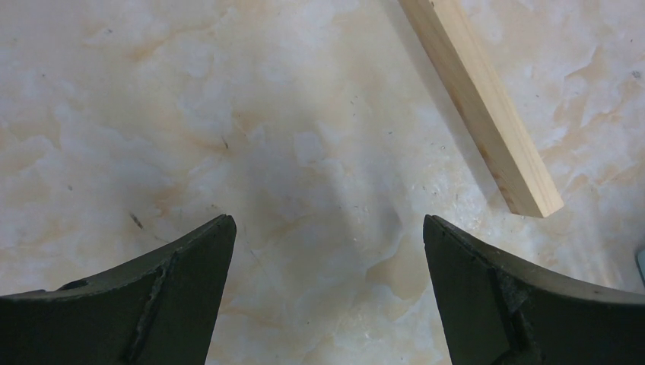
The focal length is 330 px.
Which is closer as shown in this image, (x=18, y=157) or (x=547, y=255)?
(x=18, y=157)

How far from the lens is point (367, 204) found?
0.543 ft

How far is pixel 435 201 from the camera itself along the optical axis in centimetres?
16.9

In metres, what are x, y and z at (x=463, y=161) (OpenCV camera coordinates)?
(0.071, -0.011, 0.170)

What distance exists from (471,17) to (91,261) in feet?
0.74

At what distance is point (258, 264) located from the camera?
16.1cm

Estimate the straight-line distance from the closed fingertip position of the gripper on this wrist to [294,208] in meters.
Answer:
0.02

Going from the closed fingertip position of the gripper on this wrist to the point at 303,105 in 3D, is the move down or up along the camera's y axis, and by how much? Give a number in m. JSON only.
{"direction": "up", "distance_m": 0.058}

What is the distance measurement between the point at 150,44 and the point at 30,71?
0.06 metres

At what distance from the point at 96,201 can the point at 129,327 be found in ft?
0.35

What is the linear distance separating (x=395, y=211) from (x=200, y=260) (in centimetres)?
9.6

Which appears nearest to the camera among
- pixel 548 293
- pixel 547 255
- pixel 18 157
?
pixel 548 293

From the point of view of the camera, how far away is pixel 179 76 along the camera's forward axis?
0.16 meters

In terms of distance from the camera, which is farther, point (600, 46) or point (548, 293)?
point (600, 46)

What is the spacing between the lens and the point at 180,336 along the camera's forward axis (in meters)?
0.10

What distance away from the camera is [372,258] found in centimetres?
16.6

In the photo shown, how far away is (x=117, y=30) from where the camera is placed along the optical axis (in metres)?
0.16

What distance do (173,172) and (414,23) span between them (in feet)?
0.46

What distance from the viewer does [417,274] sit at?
167 millimetres

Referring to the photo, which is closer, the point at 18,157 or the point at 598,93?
the point at 18,157

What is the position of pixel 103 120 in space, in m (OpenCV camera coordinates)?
(-0.107, -0.030, 0.155)

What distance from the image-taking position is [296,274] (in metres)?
0.16

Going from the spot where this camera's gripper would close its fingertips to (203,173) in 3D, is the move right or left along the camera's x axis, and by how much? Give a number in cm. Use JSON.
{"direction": "left", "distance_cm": 6.0}

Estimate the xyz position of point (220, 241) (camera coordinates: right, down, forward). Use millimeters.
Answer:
(-43, 24, 131)

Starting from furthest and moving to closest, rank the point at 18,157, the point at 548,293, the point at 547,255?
the point at 547,255, the point at 18,157, the point at 548,293

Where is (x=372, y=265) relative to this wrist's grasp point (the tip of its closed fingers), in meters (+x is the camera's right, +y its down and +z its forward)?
(0.022, 0.022, 0.016)

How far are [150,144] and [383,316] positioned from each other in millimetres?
143
